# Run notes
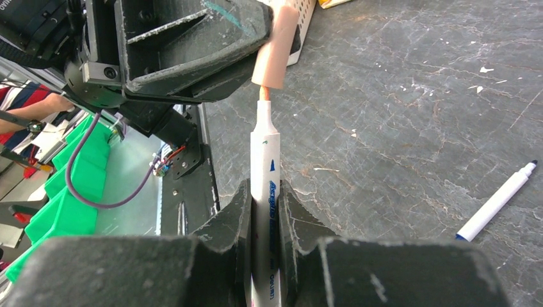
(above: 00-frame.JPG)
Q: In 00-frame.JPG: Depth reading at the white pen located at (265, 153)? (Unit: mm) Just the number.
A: 113
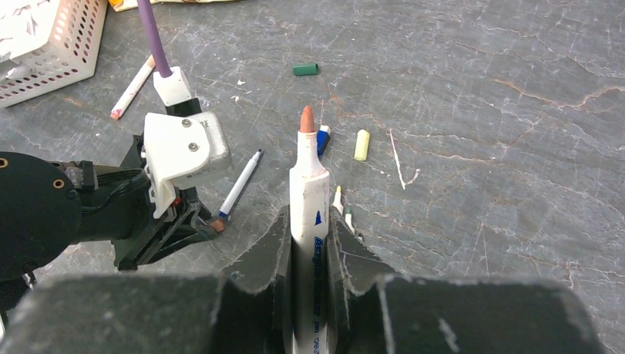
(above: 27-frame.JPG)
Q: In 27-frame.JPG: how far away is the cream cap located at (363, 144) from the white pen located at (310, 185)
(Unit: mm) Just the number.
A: 250
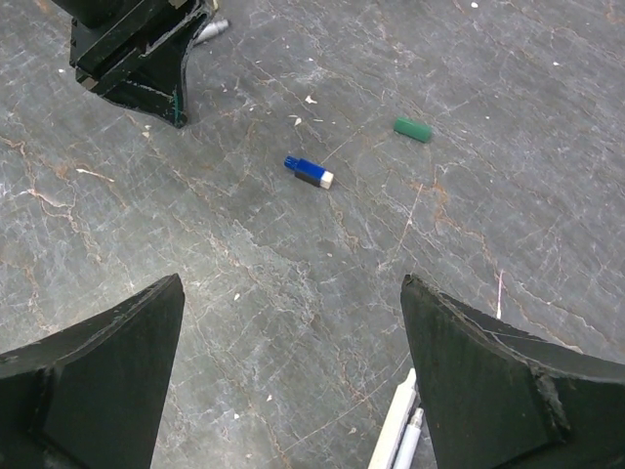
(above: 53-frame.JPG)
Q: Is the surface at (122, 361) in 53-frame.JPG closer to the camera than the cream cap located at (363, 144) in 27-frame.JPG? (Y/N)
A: Y
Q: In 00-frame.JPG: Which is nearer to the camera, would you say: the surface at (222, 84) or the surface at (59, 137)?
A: surface at (222, 84)
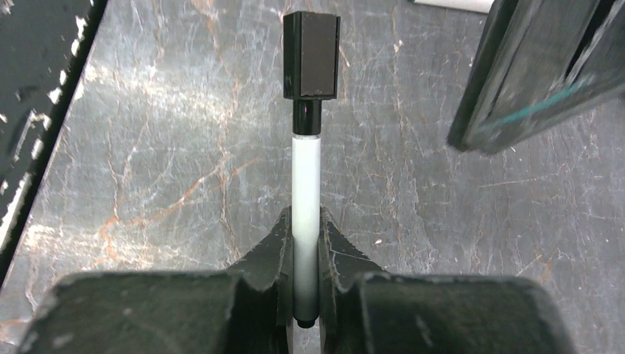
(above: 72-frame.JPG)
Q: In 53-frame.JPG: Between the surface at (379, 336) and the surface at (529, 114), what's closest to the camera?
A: surface at (379, 336)
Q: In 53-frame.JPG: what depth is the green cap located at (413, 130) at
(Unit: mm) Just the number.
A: 355
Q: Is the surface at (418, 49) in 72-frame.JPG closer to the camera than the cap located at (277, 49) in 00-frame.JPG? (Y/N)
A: N
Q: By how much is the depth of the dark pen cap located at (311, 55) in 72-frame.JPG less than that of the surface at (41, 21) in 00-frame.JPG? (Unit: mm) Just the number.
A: 94
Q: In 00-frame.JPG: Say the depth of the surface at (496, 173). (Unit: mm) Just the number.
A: 225
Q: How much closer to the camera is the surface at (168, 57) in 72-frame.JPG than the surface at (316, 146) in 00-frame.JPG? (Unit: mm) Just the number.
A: 143
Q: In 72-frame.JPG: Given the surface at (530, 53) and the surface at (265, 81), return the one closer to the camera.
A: surface at (530, 53)
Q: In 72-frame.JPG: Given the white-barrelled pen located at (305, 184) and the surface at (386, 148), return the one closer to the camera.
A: white-barrelled pen located at (305, 184)
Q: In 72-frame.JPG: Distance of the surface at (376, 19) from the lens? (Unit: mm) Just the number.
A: 266
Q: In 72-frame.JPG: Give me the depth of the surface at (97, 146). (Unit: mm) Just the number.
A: 196
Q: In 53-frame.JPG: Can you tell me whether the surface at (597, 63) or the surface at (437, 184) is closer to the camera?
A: surface at (437, 184)
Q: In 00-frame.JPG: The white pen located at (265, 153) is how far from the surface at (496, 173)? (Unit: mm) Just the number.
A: 219
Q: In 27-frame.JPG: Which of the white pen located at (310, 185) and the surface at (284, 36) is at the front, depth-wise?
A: white pen located at (310, 185)
